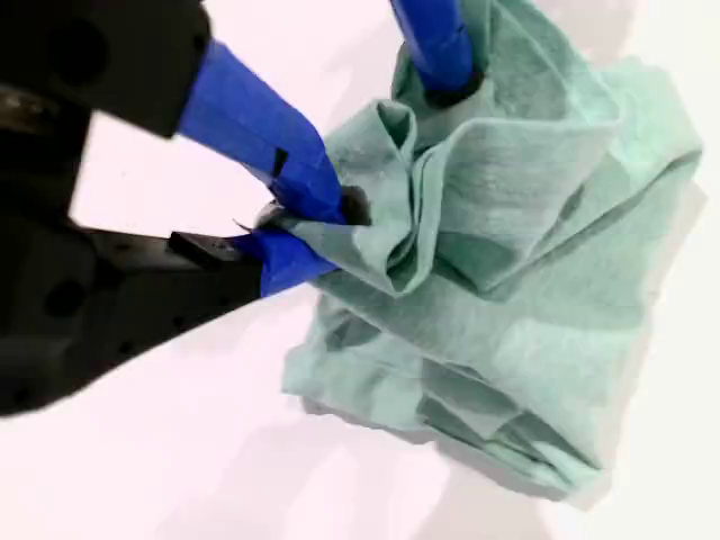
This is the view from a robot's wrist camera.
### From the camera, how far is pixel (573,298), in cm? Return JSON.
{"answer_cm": 12.5}

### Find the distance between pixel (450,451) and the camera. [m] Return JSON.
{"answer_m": 0.147}

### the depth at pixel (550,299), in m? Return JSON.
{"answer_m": 0.125}

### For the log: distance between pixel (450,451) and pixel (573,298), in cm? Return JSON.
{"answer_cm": 6.4}

